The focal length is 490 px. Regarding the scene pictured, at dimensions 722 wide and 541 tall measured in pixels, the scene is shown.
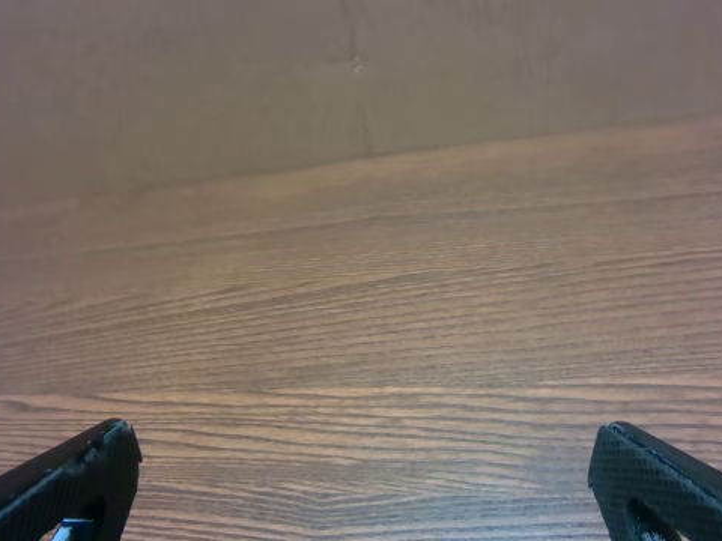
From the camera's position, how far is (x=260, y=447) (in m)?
0.298

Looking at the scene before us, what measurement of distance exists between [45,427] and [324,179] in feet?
1.240

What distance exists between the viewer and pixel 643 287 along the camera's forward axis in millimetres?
341

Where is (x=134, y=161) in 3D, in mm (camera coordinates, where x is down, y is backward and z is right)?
(-150, -670, -311)

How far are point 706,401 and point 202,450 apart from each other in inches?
11.54

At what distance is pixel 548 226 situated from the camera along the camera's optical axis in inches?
16.71

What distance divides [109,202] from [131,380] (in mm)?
399

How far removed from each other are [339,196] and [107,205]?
345mm

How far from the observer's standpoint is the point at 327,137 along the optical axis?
614mm

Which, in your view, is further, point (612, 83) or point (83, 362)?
point (612, 83)

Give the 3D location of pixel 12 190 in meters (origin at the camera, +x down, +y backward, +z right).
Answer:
(-0.120, -0.727, -0.521)

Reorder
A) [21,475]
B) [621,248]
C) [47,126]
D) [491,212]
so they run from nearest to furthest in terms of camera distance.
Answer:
[21,475] → [621,248] → [491,212] → [47,126]

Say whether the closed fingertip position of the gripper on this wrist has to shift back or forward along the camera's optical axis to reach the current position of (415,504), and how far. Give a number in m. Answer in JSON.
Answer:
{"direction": "forward", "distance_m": 0.155}

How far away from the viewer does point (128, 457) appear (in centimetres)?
9.3

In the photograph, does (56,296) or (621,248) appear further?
(56,296)

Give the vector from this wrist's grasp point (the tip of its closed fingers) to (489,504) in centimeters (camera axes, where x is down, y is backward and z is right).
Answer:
(8.2, -14.8, 6.4)

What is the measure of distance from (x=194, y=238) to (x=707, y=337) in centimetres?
47.1

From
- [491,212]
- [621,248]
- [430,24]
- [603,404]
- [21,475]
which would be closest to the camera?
[21,475]

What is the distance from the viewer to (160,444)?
315mm

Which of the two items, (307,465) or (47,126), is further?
(47,126)

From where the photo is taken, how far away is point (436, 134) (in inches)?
23.47

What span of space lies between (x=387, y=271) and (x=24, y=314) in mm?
361

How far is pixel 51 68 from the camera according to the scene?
59.7 cm

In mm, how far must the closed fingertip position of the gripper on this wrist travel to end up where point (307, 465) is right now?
205

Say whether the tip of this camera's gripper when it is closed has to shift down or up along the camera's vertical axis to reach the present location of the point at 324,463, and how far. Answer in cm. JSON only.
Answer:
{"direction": "down", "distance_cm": 7.6}

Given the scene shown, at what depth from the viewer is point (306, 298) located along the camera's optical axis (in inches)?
16.11

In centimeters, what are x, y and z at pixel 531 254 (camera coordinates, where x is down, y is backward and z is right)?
(-1.3, -39.6, 13.9)
